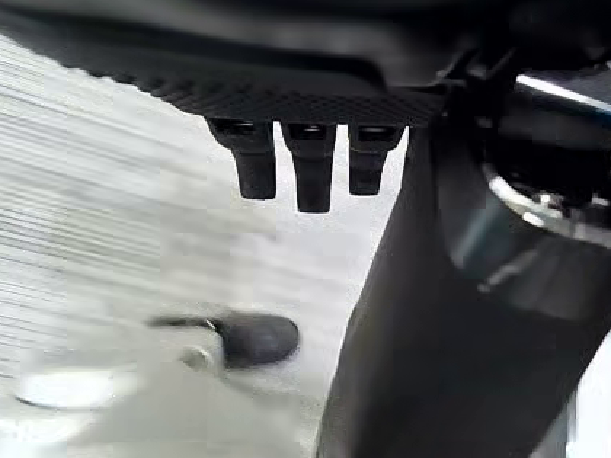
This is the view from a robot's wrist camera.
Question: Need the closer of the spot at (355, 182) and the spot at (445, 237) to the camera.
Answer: spot at (445, 237)

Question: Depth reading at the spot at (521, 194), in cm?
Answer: 5.7

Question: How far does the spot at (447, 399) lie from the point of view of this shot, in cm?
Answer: 7.1

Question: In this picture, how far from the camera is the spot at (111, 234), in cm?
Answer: 59.4

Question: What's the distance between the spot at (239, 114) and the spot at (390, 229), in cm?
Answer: 3.7

